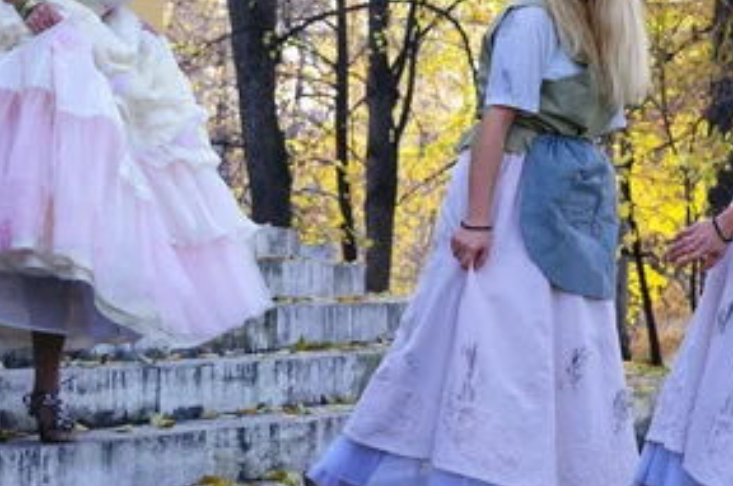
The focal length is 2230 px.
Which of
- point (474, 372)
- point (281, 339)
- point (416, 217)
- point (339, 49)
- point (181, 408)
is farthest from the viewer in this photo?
point (416, 217)

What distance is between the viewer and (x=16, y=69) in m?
7.23

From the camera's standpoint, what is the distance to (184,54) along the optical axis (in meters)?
28.7

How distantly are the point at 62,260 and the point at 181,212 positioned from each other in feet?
2.26

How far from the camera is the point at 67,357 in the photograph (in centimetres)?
849

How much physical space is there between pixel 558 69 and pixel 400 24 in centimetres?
2335

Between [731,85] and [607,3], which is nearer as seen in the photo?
[607,3]

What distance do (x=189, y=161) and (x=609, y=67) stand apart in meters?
1.56

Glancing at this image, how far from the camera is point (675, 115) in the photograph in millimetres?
28324

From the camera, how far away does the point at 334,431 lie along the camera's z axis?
885cm

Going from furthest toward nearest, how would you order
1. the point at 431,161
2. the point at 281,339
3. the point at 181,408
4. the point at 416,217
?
the point at 416,217 > the point at 431,161 > the point at 281,339 > the point at 181,408

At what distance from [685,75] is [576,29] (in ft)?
65.6

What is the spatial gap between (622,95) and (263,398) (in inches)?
108

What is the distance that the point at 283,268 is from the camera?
11.2 meters

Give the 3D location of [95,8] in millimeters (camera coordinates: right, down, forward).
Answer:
(-927, -800, 7594)

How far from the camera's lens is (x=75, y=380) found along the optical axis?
7.96m

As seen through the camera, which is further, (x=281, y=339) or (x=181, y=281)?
(x=281, y=339)

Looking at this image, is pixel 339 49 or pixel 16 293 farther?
pixel 339 49

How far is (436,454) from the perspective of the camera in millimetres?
6731

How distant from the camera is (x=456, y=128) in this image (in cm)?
3314

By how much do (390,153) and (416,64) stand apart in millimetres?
4218

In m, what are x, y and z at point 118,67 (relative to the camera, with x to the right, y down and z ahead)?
(-0.83, -0.59, 7.46)

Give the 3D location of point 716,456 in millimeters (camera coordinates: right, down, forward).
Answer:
(1066, 650, 6860)
